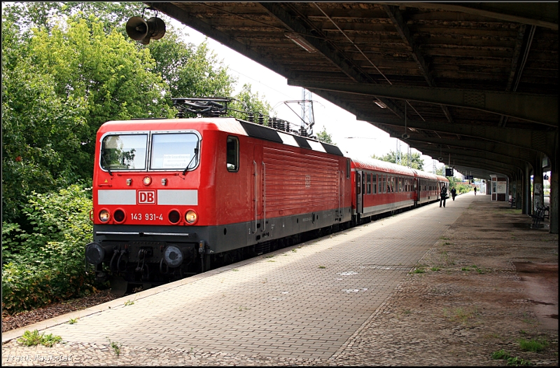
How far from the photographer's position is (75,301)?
37.1 ft

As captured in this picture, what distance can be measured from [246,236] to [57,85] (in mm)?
17564

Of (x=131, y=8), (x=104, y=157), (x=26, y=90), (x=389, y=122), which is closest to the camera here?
(x=104, y=157)

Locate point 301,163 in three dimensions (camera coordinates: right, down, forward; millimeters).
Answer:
(589, -560, 15844)

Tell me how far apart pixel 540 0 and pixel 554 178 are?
1712cm

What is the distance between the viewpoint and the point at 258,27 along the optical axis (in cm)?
1262

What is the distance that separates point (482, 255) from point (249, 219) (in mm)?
5979

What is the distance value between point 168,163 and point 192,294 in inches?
109

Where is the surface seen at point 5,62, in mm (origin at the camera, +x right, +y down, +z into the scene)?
(-8581, -3792, 17984)

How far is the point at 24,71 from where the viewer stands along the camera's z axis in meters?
19.1

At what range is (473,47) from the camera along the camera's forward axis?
12367 millimetres

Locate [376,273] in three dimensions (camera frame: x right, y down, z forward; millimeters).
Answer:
(1869, 1714, 11070)

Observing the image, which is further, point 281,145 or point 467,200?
point 467,200

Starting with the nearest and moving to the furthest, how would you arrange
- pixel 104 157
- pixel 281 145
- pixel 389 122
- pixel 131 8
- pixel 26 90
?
pixel 104 157 → pixel 281 145 → pixel 26 90 → pixel 389 122 → pixel 131 8

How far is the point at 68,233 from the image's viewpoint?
13375 mm

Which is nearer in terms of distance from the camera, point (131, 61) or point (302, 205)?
point (302, 205)

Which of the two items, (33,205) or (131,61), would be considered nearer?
(33,205)

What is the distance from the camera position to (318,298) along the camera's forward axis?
845cm

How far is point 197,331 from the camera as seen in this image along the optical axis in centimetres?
645

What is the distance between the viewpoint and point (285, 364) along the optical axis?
17.2ft

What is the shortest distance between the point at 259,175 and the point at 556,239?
1026 cm

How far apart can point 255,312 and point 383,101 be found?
14.3 metres

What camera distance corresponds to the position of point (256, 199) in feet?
40.8
